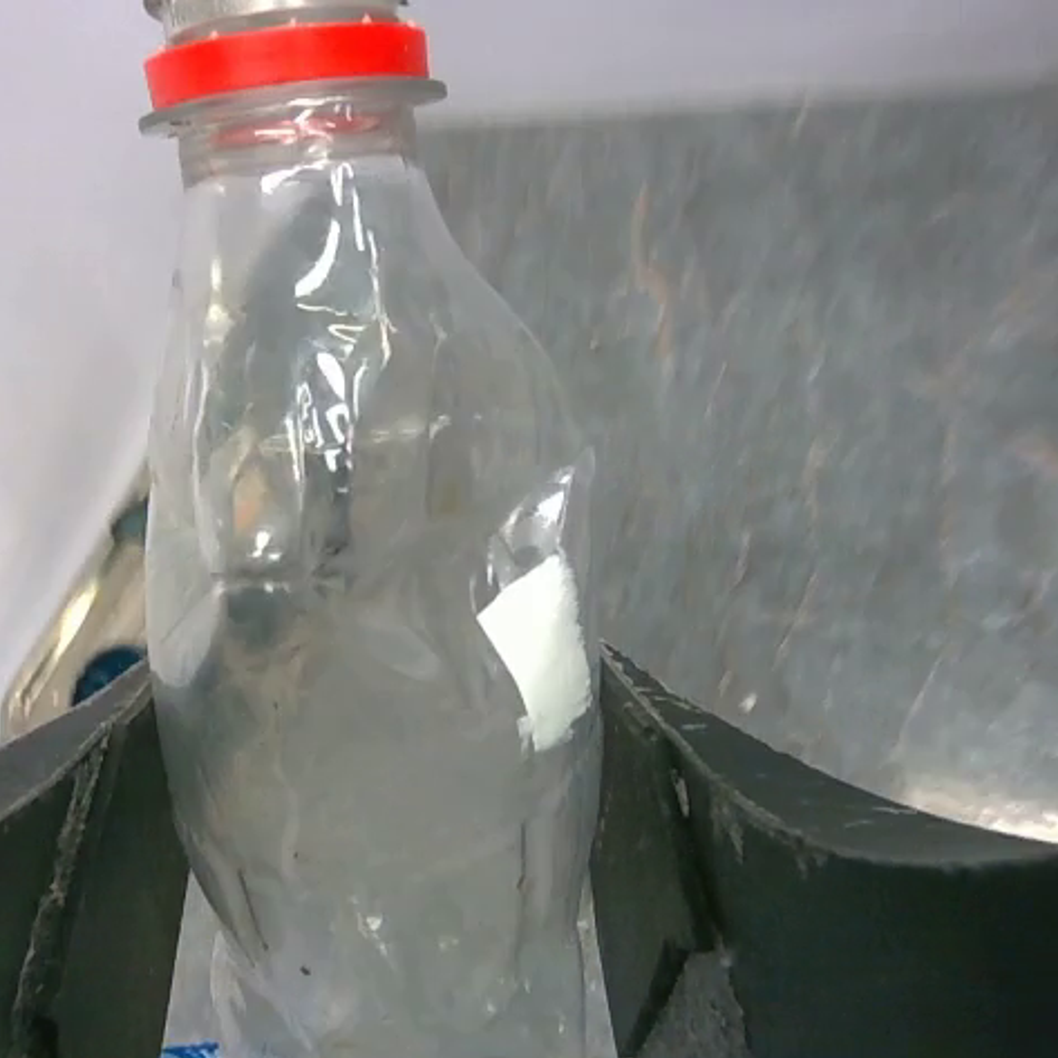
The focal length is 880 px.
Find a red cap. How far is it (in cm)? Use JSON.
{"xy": [307, 50], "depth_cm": 8.4}
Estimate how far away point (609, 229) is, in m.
0.680
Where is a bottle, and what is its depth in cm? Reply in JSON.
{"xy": [372, 658], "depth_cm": 9.3}
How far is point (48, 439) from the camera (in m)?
0.751
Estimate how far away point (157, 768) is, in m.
0.112
